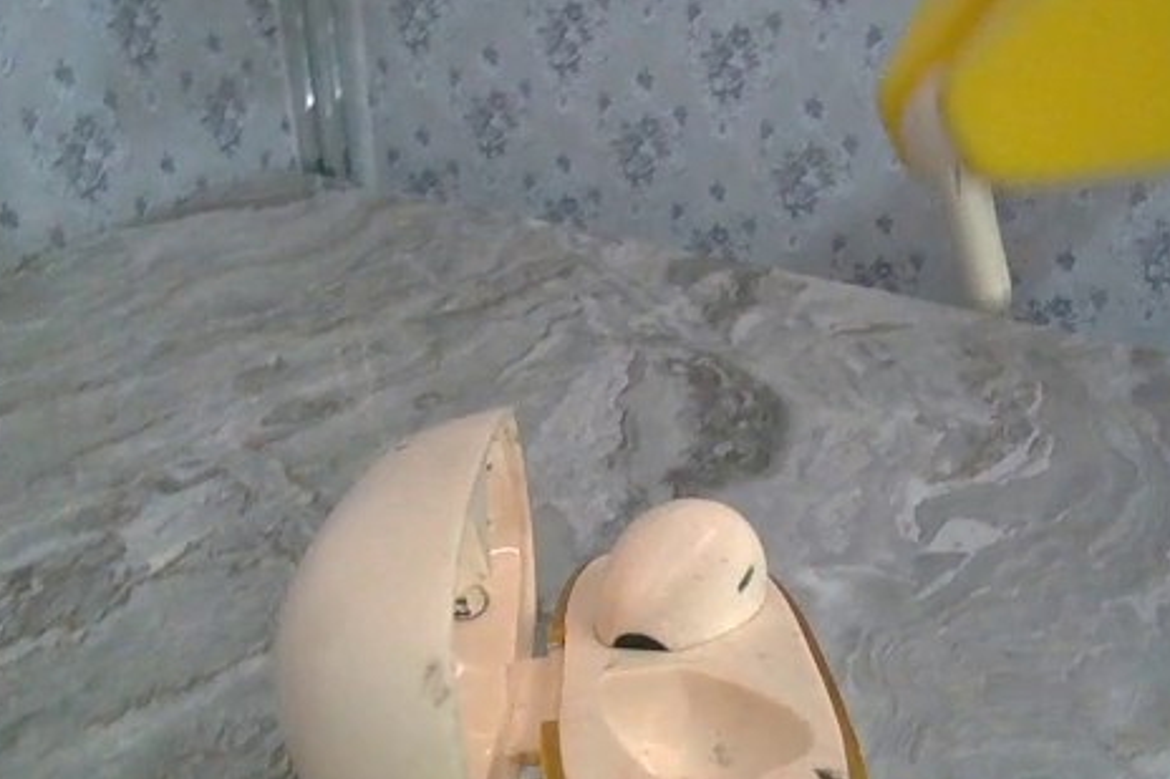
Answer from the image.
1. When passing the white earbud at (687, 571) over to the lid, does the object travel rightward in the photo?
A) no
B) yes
A)
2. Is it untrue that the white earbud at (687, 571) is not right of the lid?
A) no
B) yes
B)
